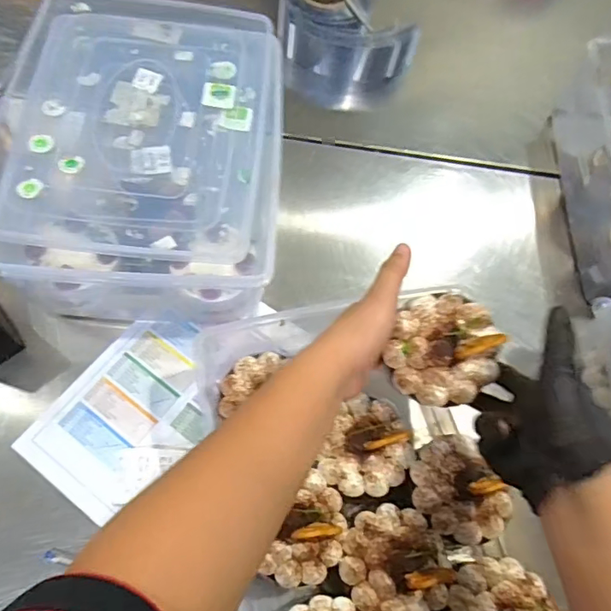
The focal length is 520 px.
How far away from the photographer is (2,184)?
506mm

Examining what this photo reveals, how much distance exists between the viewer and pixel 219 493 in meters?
0.298

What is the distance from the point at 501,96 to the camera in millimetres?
884

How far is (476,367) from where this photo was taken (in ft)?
1.443

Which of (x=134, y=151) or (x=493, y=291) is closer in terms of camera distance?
(x=134, y=151)

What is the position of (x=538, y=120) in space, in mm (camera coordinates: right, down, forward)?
(356, -284, 811)

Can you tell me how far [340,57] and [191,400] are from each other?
607 mm

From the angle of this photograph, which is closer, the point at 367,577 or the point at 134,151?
the point at 367,577

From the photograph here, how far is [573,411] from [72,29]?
658mm

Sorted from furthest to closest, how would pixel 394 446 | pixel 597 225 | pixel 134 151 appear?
pixel 597 225 → pixel 134 151 → pixel 394 446

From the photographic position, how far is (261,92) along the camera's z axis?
0.598 metres

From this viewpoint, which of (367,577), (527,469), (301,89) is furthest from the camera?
(301,89)

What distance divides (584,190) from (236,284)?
18.96 inches

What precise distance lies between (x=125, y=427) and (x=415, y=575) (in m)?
0.321

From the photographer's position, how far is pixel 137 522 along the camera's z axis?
278 millimetres

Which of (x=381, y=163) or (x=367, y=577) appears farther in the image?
(x=381, y=163)

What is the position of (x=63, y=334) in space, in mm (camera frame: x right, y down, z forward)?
(-287, 34, 598)

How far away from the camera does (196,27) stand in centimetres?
63.3

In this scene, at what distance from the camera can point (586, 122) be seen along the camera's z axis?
2.245 feet

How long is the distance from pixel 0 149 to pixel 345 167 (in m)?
0.452

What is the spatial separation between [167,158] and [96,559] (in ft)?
1.353

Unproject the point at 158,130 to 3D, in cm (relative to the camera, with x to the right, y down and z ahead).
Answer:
(-16.3, -19.4, 56.4)

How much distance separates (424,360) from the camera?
0.442 m
